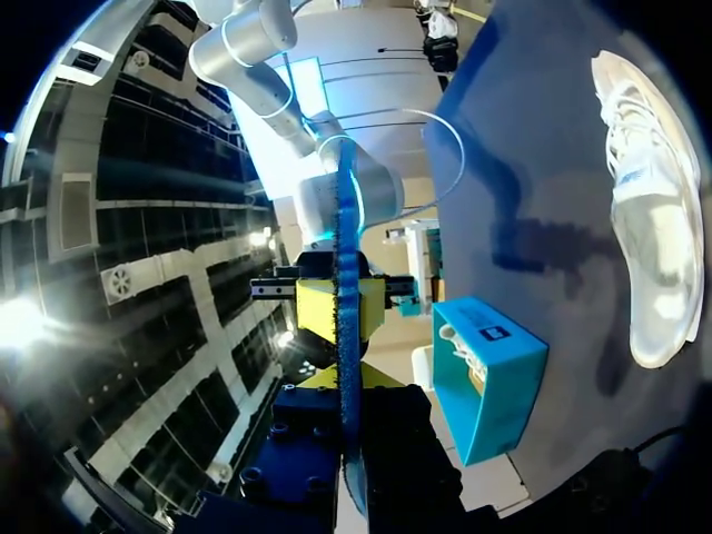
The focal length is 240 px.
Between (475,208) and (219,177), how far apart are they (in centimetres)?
568.1

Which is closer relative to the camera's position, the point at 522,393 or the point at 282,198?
the point at 522,393

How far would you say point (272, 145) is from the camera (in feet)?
4.723

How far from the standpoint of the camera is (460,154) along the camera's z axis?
571 millimetres

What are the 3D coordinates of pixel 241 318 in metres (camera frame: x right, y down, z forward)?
(-2.673, 1.104, 5.138)

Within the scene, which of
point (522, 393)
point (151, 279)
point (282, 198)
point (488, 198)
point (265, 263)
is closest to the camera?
point (522, 393)

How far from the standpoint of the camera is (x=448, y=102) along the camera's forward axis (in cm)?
52.4

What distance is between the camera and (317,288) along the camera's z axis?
0.114 m

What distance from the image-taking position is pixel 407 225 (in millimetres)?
1843

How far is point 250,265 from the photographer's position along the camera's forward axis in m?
5.667

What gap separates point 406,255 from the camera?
2332 millimetres

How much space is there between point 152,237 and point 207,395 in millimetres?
3235

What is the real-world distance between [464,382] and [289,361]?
6933 mm

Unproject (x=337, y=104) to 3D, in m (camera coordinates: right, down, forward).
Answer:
(-0.143, -1.538, 1.742)

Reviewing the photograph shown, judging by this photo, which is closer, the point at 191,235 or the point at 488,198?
the point at 488,198

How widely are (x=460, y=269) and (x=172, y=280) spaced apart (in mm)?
4569

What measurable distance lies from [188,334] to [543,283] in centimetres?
490.3

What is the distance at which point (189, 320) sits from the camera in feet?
12.043

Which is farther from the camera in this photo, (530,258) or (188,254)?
(188,254)

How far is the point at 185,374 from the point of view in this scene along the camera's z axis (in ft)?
10.737

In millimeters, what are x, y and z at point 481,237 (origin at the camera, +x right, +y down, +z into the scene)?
(341, -94, 559)

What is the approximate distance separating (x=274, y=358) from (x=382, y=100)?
6415mm

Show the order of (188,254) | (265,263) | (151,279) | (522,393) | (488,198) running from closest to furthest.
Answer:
(522,393) < (488,198) < (151,279) < (188,254) < (265,263)
